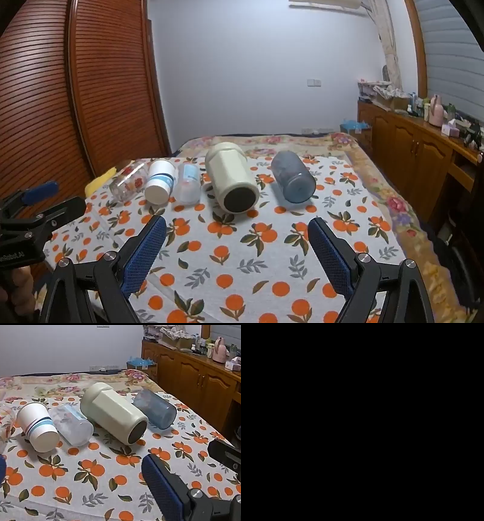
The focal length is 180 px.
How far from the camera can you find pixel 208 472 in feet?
1.055

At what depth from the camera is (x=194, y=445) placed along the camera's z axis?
1.286ft

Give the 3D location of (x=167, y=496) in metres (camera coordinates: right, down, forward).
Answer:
(0.027, 0.039, 0.089)

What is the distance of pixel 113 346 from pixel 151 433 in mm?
2127

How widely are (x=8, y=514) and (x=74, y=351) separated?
2.208 meters

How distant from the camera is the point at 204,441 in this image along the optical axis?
0.410 m

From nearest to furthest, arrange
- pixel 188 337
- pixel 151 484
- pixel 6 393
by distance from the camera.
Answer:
pixel 151 484 → pixel 6 393 → pixel 188 337

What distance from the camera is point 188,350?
180.1cm

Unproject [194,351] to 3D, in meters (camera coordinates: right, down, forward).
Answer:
(0.872, -0.754, 1.811)

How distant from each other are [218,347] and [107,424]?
5.347 feet

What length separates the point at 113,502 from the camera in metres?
0.247

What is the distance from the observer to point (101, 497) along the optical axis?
251 mm

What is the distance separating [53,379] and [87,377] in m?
0.288

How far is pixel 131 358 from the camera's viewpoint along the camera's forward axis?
2204 mm

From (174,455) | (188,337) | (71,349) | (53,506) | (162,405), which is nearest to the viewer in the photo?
(53,506)

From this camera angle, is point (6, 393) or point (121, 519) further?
point (6, 393)

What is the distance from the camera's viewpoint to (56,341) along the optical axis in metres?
1.939

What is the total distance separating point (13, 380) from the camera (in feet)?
3.920

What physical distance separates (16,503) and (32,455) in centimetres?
10.6

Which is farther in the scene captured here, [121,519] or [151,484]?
[121,519]

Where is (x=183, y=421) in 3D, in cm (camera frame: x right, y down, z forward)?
(17.6, -0.1, 48.1)

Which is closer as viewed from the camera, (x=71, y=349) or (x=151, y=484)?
(x=151, y=484)

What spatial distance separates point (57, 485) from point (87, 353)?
7.177 ft
